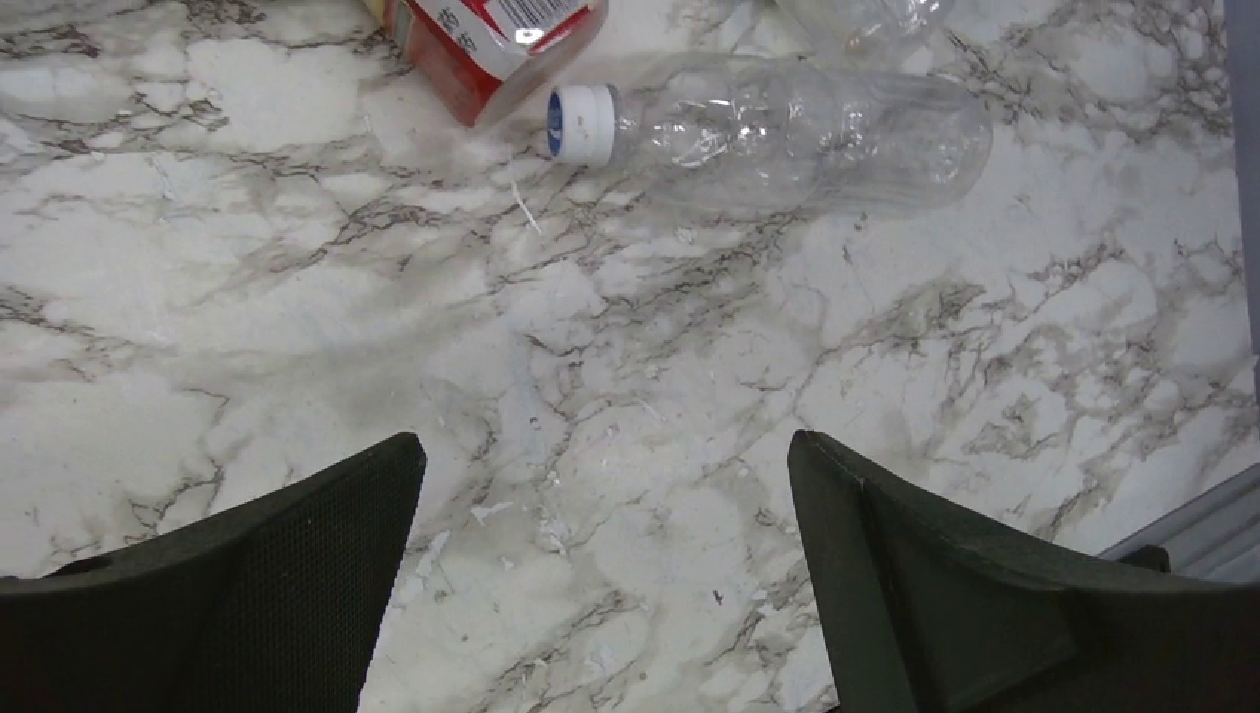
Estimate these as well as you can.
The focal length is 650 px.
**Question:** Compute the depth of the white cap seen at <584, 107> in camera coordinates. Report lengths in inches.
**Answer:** The depth of the white cap seen at <584, 107> is 9.7 in.

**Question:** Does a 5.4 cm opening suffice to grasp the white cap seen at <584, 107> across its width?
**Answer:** yes

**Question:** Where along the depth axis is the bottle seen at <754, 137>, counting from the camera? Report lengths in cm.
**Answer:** The range from the camera to the bottle seen at <754, 137> is 32.6 cm.

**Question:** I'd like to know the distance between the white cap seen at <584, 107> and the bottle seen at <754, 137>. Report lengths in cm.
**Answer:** Measured in 3D, the distance from the white cap seen at <584, 107> to the bottle seen at <754, 137> is 11.5 cm.

